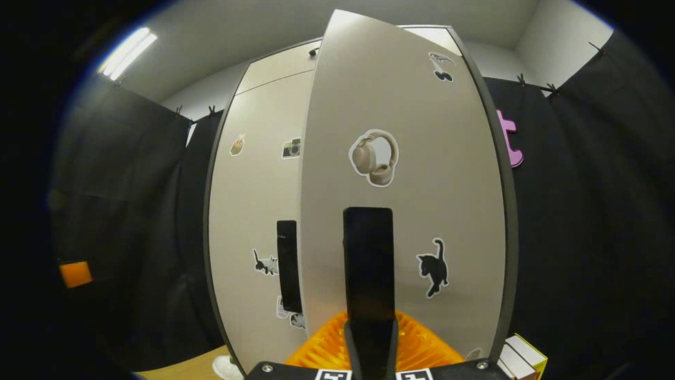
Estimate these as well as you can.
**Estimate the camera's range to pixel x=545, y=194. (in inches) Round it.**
Maybe 19 inches.

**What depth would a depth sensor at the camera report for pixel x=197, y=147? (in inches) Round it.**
It's roughly 44 inches from the lens.

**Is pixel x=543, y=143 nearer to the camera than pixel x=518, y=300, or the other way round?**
Should be pixel x=518, y=300.

